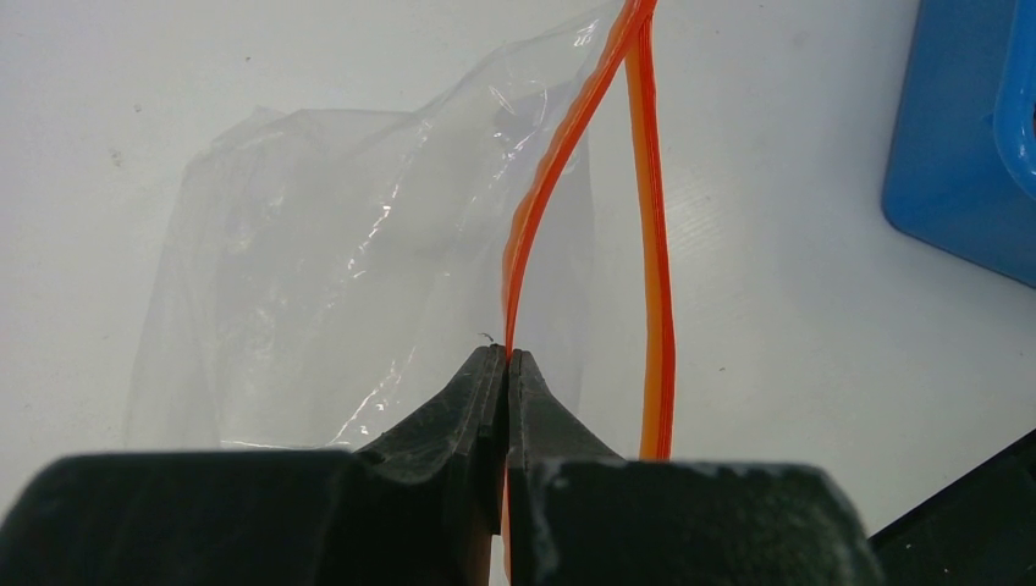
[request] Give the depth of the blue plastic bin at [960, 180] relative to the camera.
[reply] 12.9 inches.
